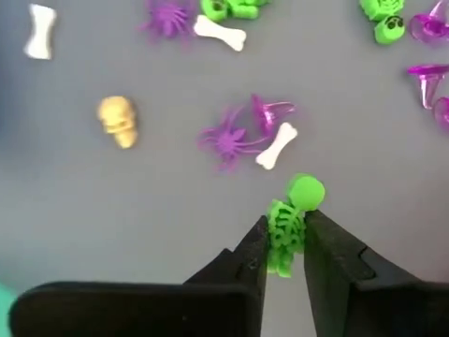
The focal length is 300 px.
Would you say the cream skull is wider than 40 mm? Write 1 for yes and 0 for no. 0
What is the real-world size of the cream skull at its longest? Reply in plain English. Roughly 26 mm.
How far apart are the green skeleton located at (284, 233) and the white bone located at (276, 146) in real space, point to point? Reply in plain English. Somewhere around 64 mm.
checking depth order, the purple spider or the green skeleton nearer the camera? Reply in plain English. The green skeleton, it seems.
